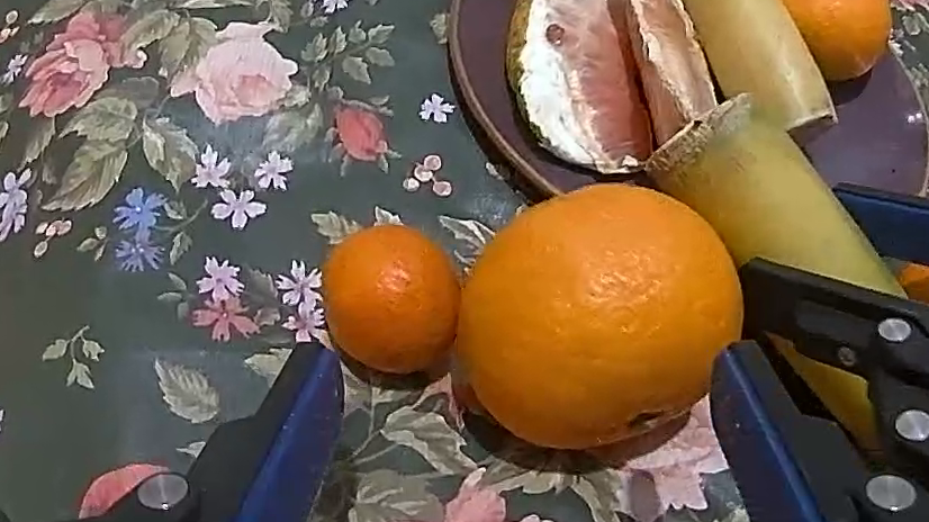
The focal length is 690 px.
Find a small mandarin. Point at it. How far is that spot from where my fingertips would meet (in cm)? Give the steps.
Where the fingertips would meet: pixel (529, 358), depth: about 13.1 cm
Small mandarin: pixel (391, 297), depth: about 15.4 cm
Ahead = object depth - fingertip depth = 15.4 - 13.1 = 2.3 cm
Right of the fingertips: about -3.1 cm
Down from the fingertips: about -0.7 cm
Distance = sqrt(ahead^2 + right^2 + down^2) = sqrt(2.3^2 + (-3.1)^2 + (-0.7)^2) = 3.9 cm
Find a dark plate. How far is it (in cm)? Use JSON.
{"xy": [890, 128], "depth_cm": 25.8}
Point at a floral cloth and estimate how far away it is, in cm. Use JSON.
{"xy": [215, 83], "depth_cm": 21.2}
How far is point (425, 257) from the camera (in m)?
0.161
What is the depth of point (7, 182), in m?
0.185
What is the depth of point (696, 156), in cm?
16.8
